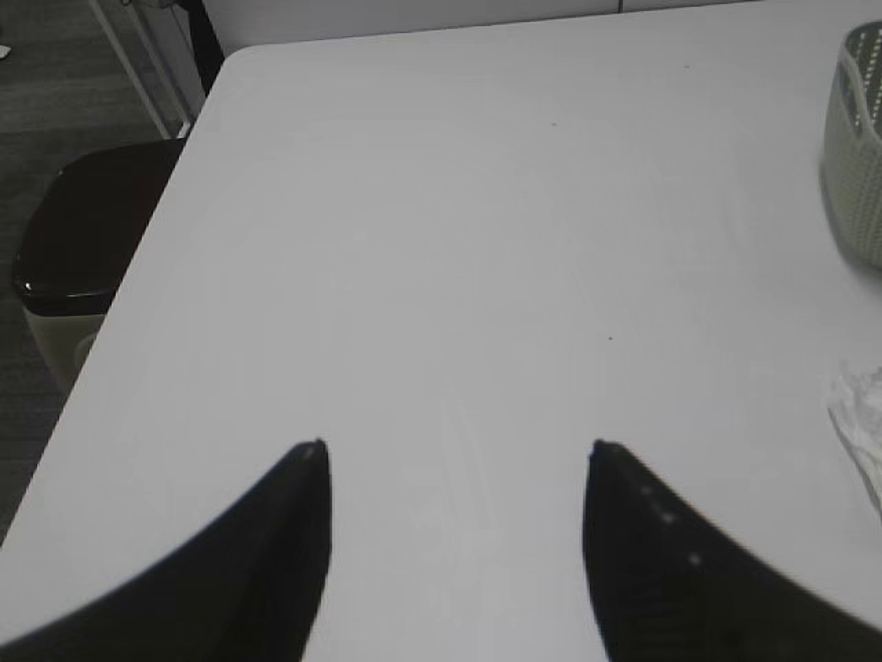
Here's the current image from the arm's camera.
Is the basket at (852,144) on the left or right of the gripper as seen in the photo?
Right
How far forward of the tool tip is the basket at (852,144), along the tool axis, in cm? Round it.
Around 31 cm
